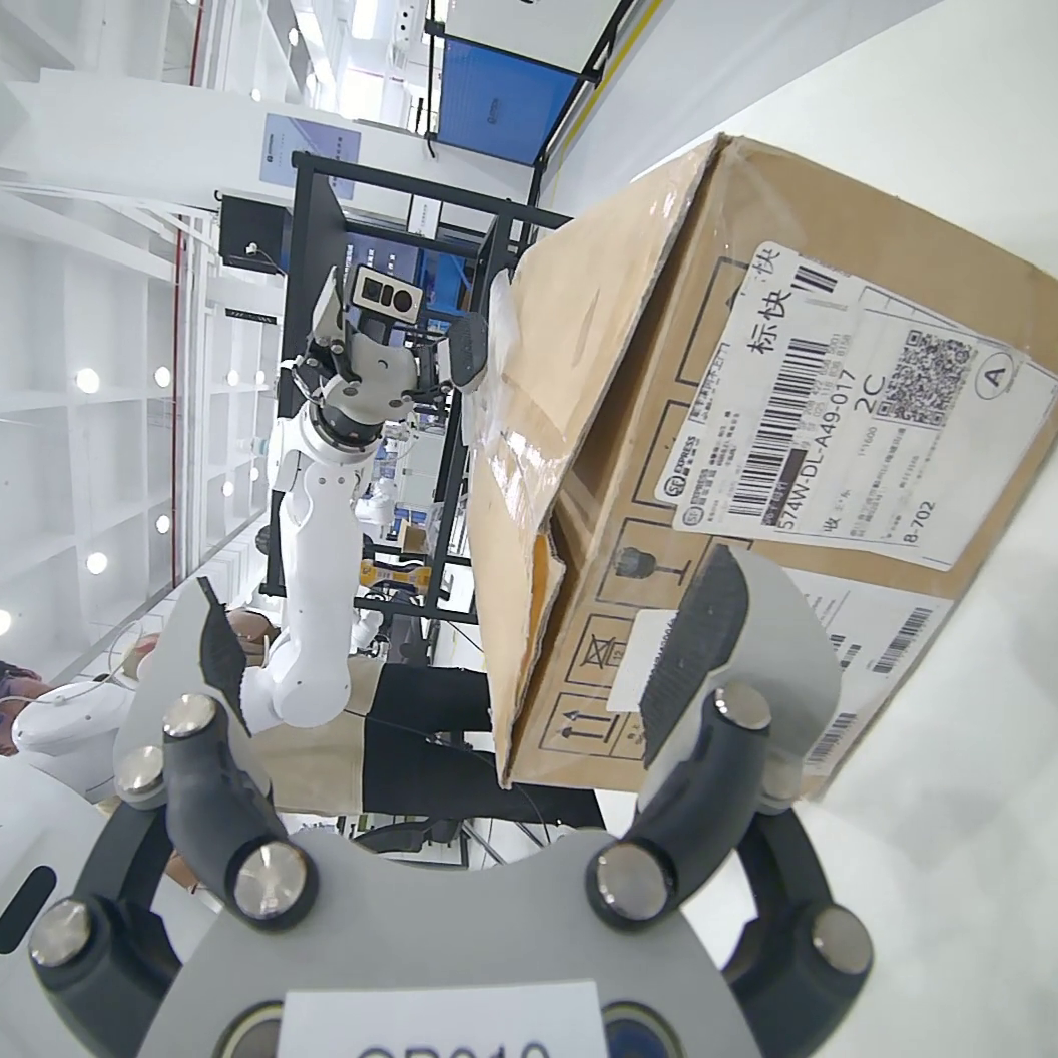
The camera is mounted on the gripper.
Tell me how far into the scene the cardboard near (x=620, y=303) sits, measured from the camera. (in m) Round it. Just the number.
0.15
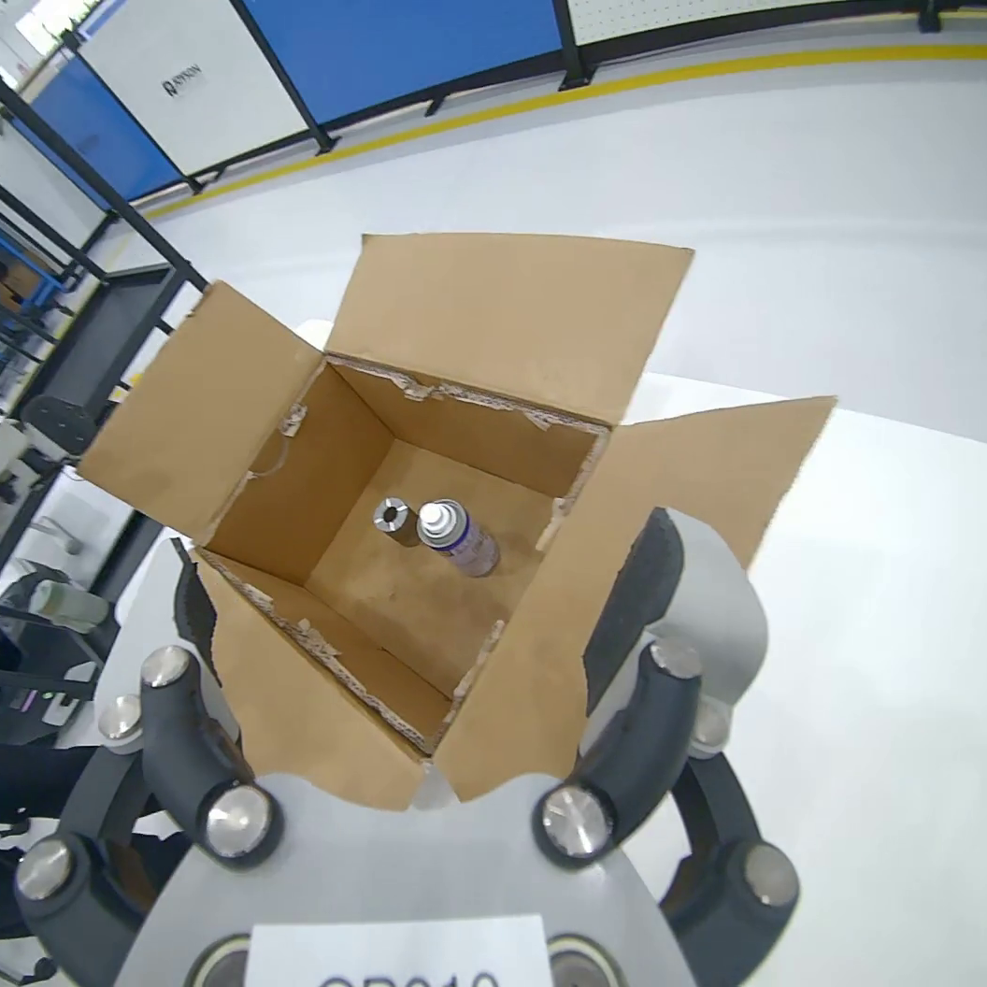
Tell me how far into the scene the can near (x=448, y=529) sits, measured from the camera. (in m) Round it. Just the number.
0.37
